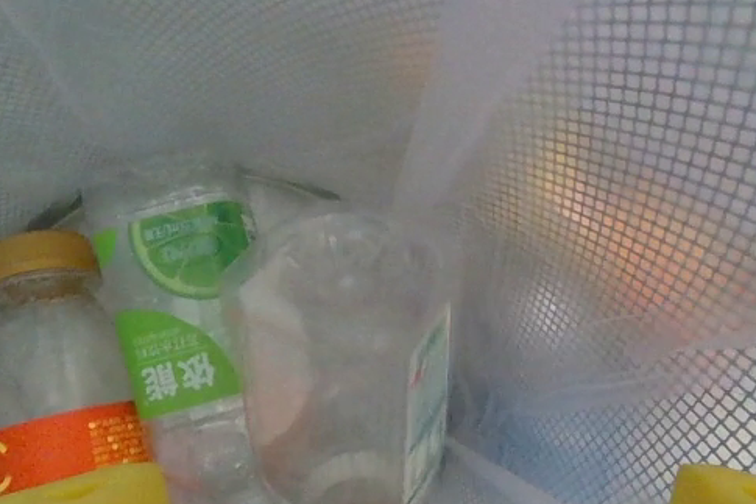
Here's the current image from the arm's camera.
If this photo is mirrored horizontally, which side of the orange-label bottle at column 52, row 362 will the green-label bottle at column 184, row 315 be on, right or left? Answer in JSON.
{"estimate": "left"}

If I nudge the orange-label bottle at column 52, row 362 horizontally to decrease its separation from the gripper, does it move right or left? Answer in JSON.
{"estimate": "right"}

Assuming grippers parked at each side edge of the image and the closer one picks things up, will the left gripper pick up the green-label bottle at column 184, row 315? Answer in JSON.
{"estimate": "yes"}

